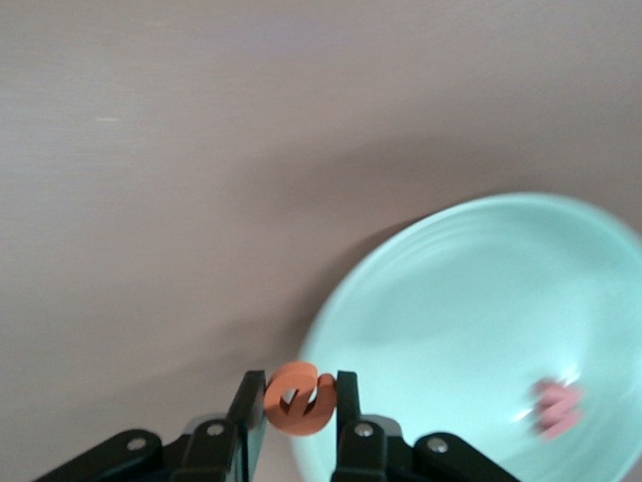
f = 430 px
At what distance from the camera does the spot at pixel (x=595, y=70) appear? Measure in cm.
Around 20.7 cm.
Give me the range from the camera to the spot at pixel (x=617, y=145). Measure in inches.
The spot at pixel (x=617, y=145) sits about 8.5 in away.
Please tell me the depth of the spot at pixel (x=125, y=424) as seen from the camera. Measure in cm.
Depth: 22.1 cm.
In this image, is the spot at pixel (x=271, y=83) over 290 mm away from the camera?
No
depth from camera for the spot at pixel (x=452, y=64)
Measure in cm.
Its depth is about 19.9 cm.
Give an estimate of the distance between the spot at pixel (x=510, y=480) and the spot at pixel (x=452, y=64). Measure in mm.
approx 172 mm
